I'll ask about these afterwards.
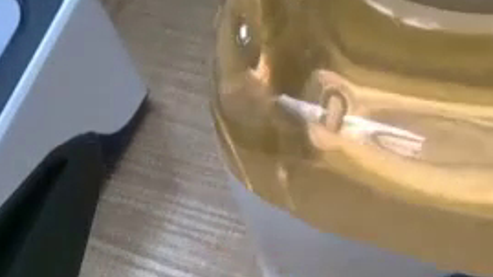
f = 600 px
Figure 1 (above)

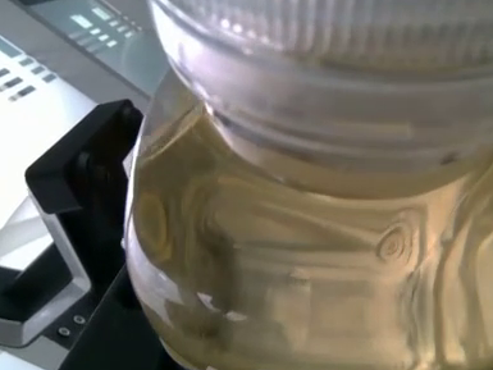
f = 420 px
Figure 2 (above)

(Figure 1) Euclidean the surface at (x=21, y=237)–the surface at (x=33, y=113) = 8.9 centimeters
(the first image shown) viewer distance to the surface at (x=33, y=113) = 17.4 centimeters
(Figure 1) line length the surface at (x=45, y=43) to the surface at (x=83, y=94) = 2.4 centimeters
